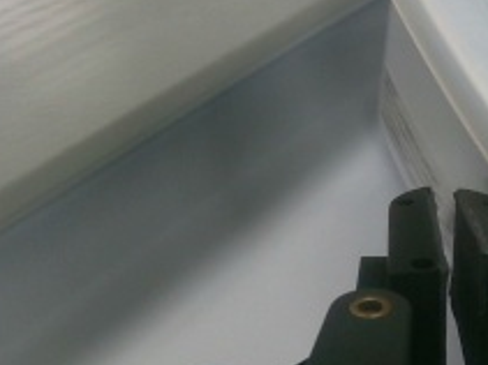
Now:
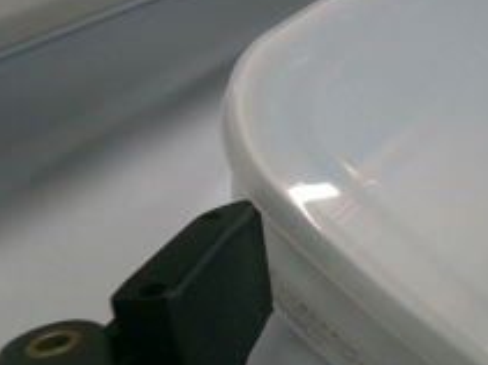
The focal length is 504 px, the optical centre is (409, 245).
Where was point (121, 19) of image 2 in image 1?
[258, 75]
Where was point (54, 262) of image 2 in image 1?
[213, 336]
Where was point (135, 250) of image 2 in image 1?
[287, 319]
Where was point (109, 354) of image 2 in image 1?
on the gripper
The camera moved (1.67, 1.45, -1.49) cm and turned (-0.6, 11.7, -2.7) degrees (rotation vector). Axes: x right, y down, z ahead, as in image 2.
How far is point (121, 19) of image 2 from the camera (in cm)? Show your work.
In image 1: (258, 75)
Lens distortion: small
Corrected for the turn = (258, 75) rotated by (0.6, -11.7, 2.7) degrees = (145, 44)
Parallax in y = 44 − 19 = 25 px
Pixels from centre = 44 − 245 = -201 px
Depth = (focal length × move down − pixels from centre × move ahead) / parallax = (504 × 1.45 − (-201) × (-1.49)) / 25 = (730.8 − 299.49) / 25 = 431.31 / 25 = 17.3 cm
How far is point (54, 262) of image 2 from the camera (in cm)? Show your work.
In image 1: (213, 336)
Lens distortion: small
Corrected for the turn = (213, 336) rotated by (0.6, -11.7, 2.7) degrees = (78, 327)
Parallax in y = 327 − 262 = 65 px
Pixels from centre = 327 − 245 = 82 px
Depth = (focal length × move down − pixels from centre × move ahead) / parallax = (504 × 1.45 − 82 × (-1.49)) / 65 = (730.8 − (-122.18)) / 65 = 852.98 / 65 = 13.1 cm
